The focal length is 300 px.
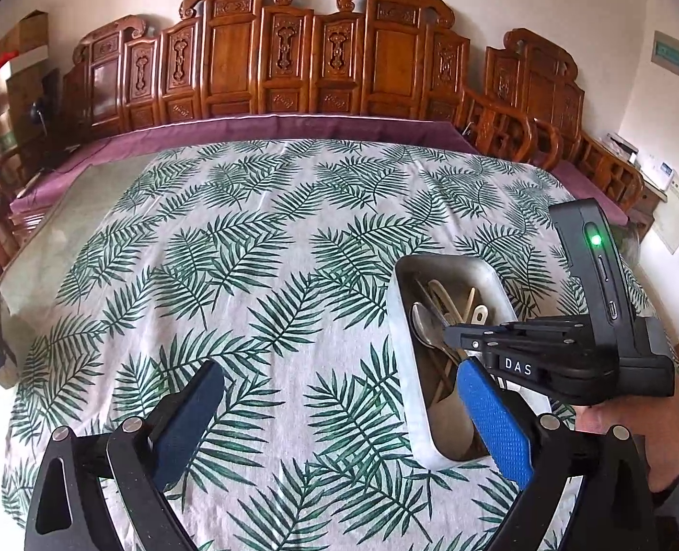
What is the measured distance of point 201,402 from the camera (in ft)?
0.302

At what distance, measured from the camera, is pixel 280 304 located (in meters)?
0.317

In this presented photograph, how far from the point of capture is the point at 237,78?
3.322ft

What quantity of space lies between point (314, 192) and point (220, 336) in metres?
0.287

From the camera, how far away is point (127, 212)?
16.43 inches

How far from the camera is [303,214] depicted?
1.409ft

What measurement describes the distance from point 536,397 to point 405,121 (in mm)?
1183

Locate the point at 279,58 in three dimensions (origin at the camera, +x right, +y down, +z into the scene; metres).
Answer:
(-0.254, -0.920, 0.983)

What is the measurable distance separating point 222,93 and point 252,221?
103.6 centimetres

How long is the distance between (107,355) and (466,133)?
133.3 centimetres

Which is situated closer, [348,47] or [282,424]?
[282,424]

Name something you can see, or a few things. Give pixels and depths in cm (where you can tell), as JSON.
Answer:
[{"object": "tray", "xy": [402, 298]}, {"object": "leaf-print table", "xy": [256, 251], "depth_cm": 36.7}, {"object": "metal spoon", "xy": [423, 322], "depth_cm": 27.6}]

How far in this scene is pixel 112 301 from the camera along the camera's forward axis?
0.293m

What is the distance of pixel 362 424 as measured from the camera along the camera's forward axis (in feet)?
0.769

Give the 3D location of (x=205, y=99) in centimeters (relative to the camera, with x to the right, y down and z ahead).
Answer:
(-59.7, -78.4, 104.4)

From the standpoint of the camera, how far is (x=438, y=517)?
0.572 ft

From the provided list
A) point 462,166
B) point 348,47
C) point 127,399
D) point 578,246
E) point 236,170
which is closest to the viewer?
point 578,246

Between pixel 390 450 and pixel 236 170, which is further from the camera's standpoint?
pixel 236 170
